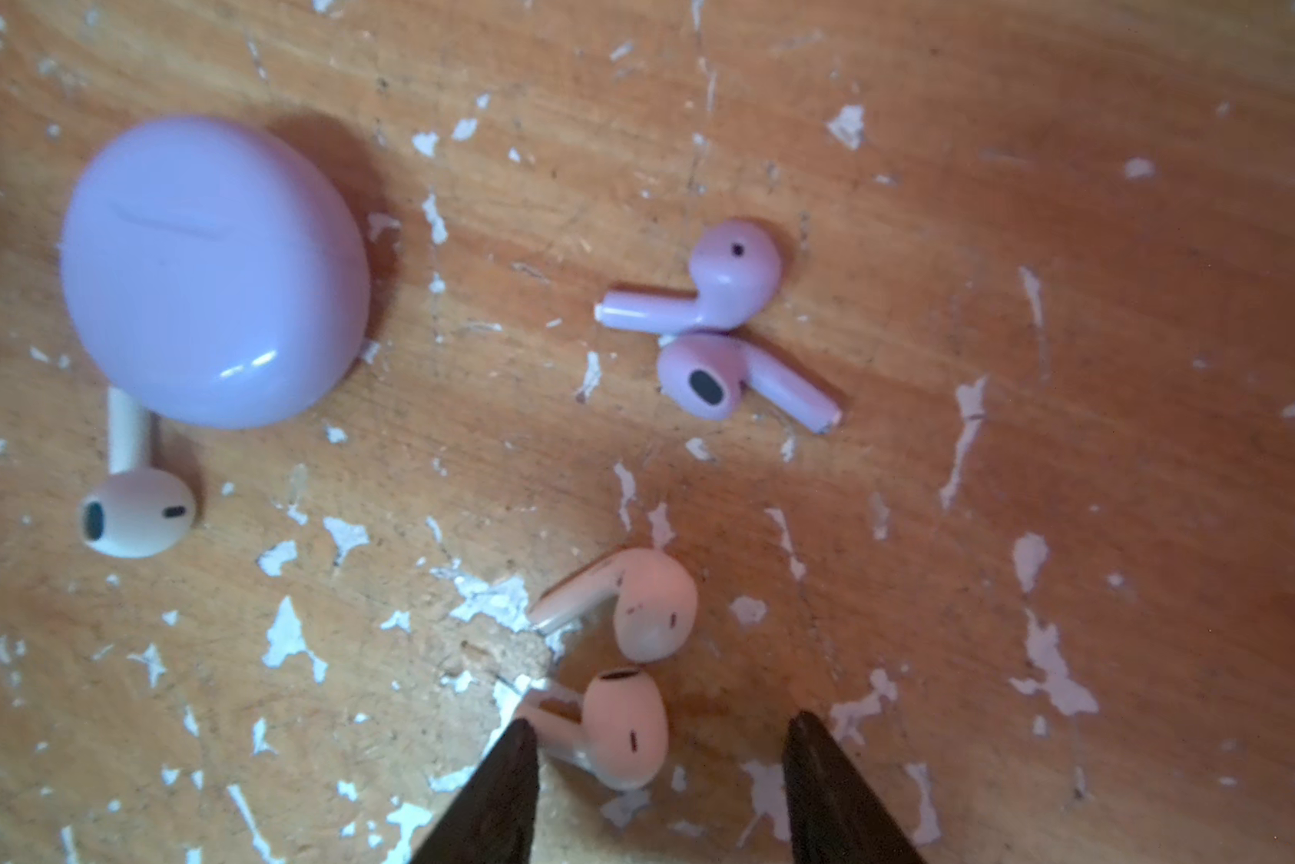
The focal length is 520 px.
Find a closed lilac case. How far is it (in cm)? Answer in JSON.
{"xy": [214, 268], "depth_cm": 8.3}
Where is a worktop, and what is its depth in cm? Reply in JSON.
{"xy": [1142, 240], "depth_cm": 9.0}
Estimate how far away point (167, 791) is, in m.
0.110
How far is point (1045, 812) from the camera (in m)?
0.096
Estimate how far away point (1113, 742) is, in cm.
9.4
